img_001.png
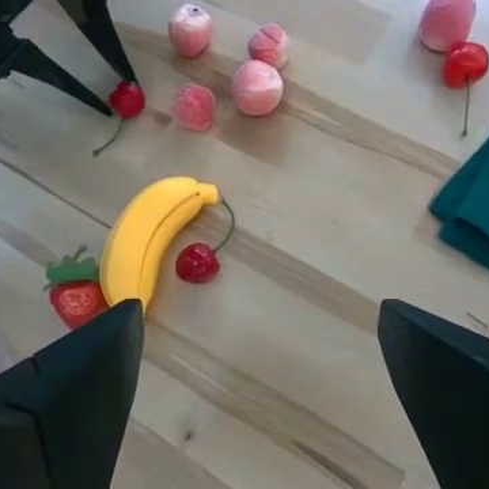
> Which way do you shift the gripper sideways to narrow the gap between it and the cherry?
Left.
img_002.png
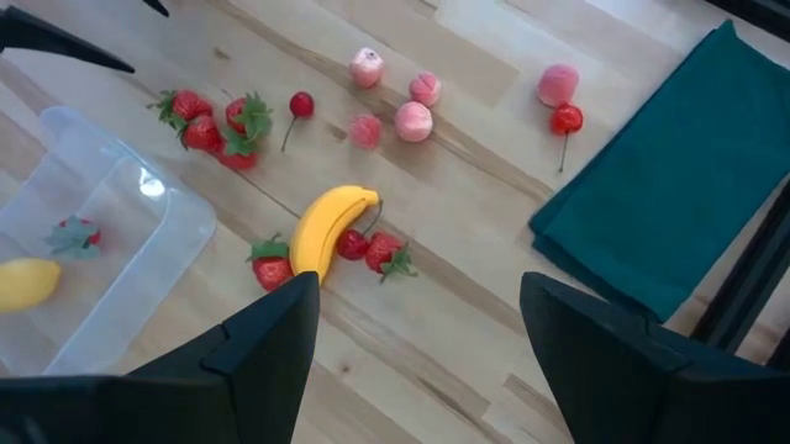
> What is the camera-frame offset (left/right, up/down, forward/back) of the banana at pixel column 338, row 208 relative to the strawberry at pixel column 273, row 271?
53 millimeters to the right / 52 millimeters up / 0 millimeters forward.
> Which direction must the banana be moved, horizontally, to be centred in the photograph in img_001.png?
Right.
